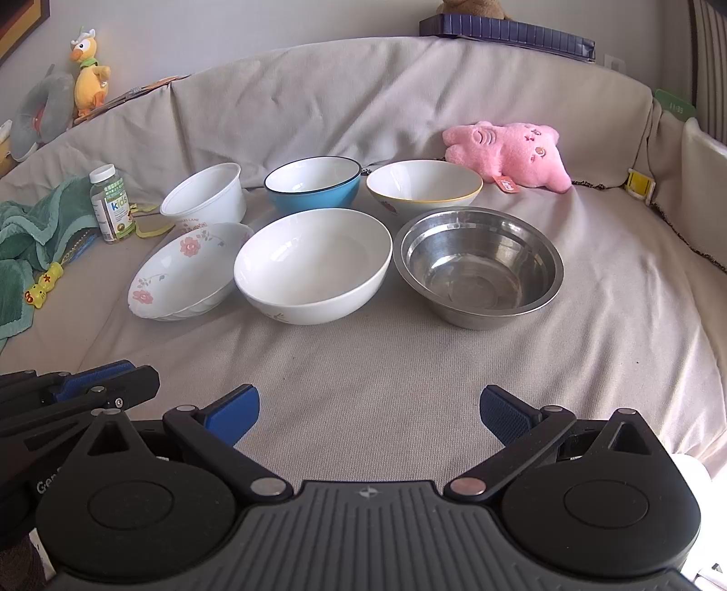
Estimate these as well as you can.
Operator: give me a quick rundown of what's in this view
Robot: A black gripper with blue pads is open in front of a couch covered in beige fabric. Six bowls and dishes are grouped on the seat, one of them bare metal. Around them are a pink plush toy, a bottle with a white lid and a green cloth, with a yellow duck toy up on the back left.
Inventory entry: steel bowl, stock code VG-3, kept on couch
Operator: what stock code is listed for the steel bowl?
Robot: VG-3
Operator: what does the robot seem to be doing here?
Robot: Probably getting ready to pick up or sort the bowls, though nothing is gripped yet.
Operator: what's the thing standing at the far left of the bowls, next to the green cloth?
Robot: a bottle with a white lid
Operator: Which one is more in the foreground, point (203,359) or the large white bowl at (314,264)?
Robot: point (203,359)
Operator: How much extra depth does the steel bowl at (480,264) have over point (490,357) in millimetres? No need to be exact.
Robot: 81 mm
